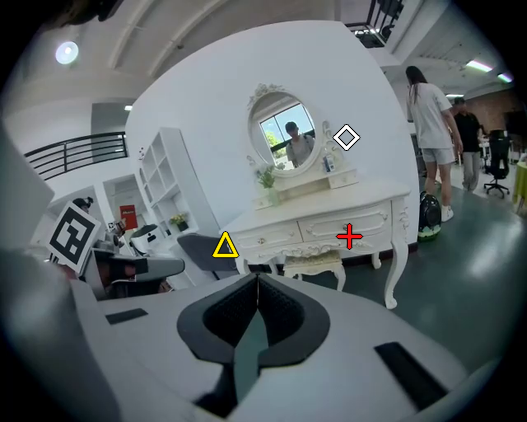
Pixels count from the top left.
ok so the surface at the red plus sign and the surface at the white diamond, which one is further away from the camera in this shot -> the surface at the white diamond
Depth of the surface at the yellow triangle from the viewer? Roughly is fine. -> 82cm
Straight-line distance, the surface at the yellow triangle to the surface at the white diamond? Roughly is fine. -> 106cm
